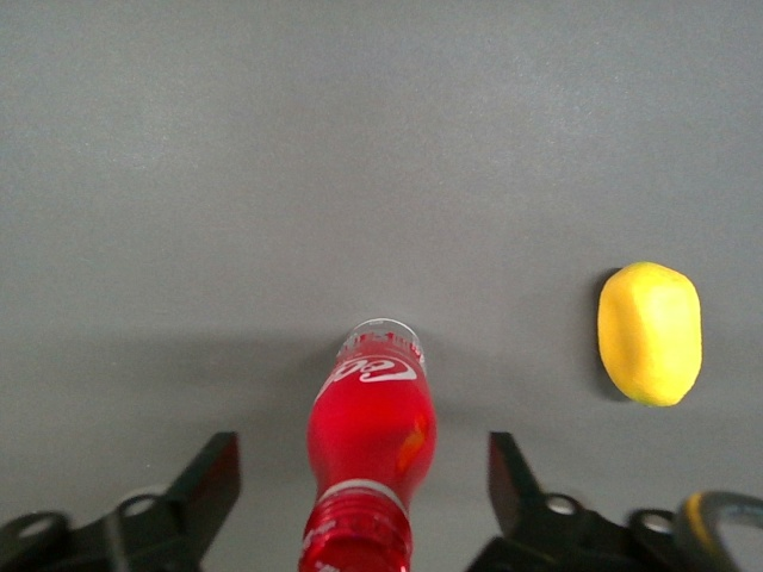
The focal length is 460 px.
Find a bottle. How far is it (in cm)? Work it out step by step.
Location: (372, 426)
Endpoints: (308, 442), (433, 450)
Span in the image = sqrt((433 - 308)^2 + (450 - 442)^2) = 125 px
True span: about 4.3 cm
Distance = focal length * true span / span in the image = 460 * 4.3 / 125 = 15.8 cm
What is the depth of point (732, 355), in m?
0.291
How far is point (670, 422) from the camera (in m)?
0.297
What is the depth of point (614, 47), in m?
0.270
